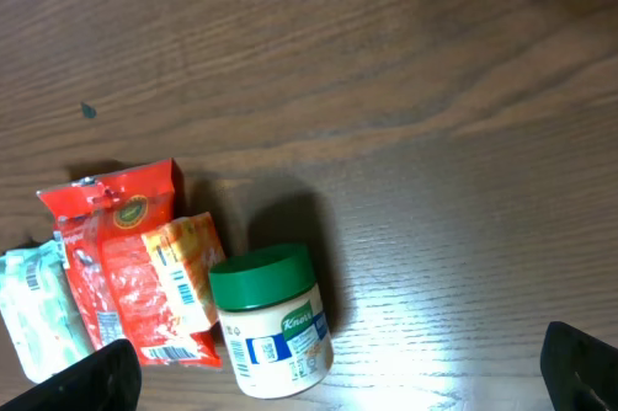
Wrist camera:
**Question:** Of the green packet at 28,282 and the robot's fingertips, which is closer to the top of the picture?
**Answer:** The green packet at 28,282.

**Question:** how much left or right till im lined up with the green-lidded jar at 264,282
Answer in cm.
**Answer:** Left 3.9 centimetres.

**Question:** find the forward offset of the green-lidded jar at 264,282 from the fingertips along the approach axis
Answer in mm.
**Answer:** Approximately 124 millimetres.

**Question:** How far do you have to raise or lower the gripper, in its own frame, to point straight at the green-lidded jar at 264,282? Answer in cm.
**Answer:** Down 5.8 centimetres.

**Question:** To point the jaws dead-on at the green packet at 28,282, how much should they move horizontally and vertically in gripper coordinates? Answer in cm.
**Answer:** Left 25.7 centimetres, down 11.7 centimetres.

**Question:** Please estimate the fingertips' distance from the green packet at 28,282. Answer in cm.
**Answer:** Approximately 35.2 centimetres.

